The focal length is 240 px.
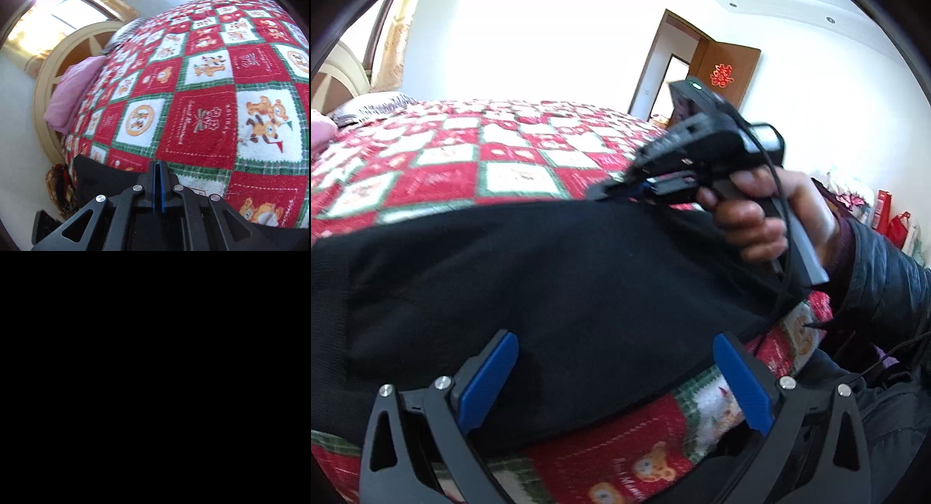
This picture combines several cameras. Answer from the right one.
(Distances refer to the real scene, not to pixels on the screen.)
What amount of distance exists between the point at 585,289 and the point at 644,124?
1203 millimetres

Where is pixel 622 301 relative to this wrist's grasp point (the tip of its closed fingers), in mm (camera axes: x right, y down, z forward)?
(6, -12, 18)

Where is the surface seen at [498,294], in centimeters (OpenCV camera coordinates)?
(-6.2, 1.6, 11.7)

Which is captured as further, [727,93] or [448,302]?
[727,93]

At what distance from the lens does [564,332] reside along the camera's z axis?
12.1cm

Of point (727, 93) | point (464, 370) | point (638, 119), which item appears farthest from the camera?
point (727, 93)

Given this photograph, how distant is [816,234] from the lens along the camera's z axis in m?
0.148

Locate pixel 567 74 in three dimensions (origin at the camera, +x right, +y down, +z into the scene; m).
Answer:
(-0.447, -1.882, 1.756)

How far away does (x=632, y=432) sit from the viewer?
11.2cm

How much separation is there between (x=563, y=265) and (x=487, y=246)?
0.050m

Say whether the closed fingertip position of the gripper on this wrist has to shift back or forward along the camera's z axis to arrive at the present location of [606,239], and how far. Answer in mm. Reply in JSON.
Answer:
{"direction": "forward", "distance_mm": 43}

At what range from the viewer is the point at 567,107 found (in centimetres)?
99.6

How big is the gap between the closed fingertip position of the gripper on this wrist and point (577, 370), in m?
0.033

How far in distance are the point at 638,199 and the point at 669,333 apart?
14.4cm

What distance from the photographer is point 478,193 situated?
0.185 metres

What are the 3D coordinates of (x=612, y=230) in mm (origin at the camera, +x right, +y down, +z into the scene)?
(-1, -26, 182)

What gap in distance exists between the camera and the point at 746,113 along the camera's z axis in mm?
1937

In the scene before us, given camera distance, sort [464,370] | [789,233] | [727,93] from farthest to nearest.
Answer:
[727,93] → [789,233] → [464,370]

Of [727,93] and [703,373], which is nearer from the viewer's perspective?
[703,373]

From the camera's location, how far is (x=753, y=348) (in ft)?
0.600

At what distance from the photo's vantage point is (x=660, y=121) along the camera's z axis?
413.8cm

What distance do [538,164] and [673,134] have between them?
196mm

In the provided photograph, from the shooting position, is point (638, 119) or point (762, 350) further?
point (638, 119)

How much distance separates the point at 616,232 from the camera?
18.3 centimetres

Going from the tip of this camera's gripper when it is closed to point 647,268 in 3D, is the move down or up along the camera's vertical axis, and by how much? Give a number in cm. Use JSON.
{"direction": "up", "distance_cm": 3.2}

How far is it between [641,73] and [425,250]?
2.902m

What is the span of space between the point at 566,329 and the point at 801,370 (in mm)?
274
